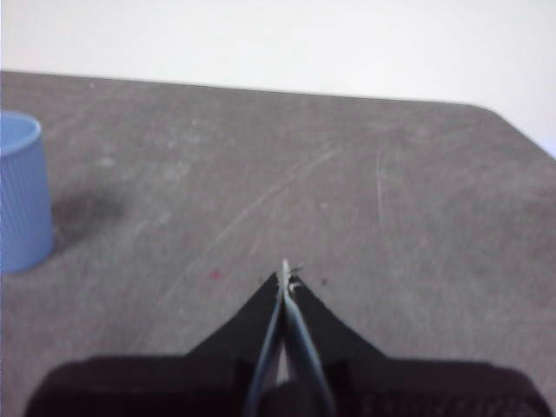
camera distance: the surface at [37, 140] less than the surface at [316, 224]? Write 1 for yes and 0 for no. 1
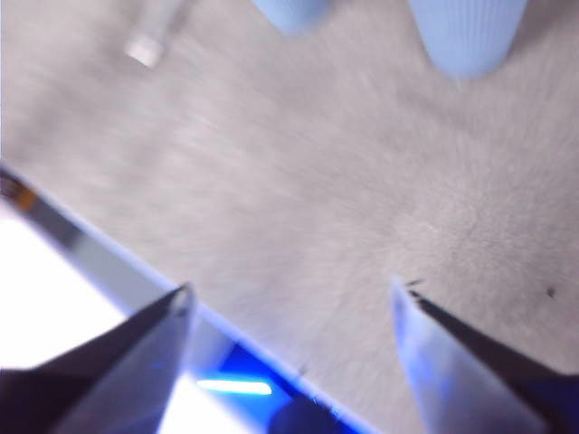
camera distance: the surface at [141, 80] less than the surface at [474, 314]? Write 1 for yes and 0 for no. 0
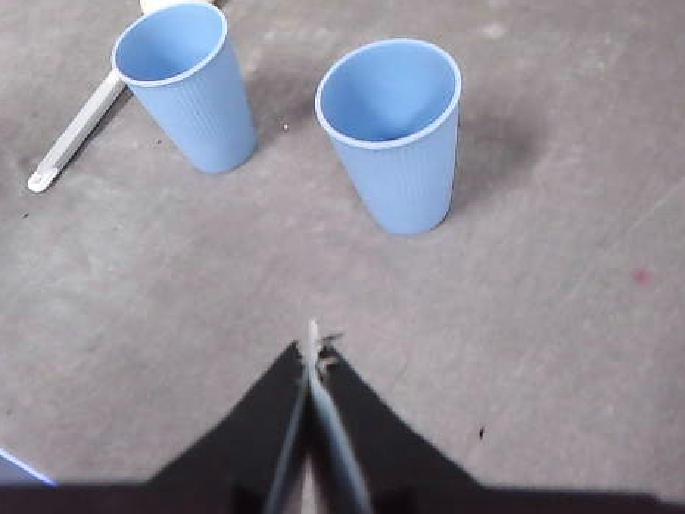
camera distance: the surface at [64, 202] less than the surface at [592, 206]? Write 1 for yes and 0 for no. 0
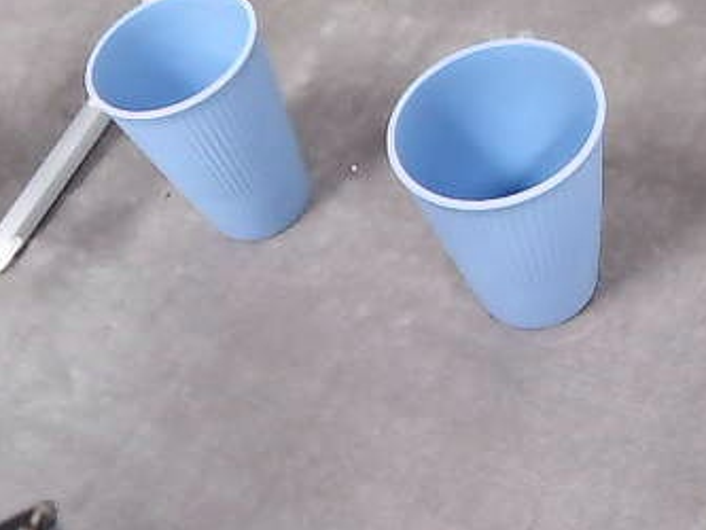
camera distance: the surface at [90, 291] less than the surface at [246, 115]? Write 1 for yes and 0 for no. 0
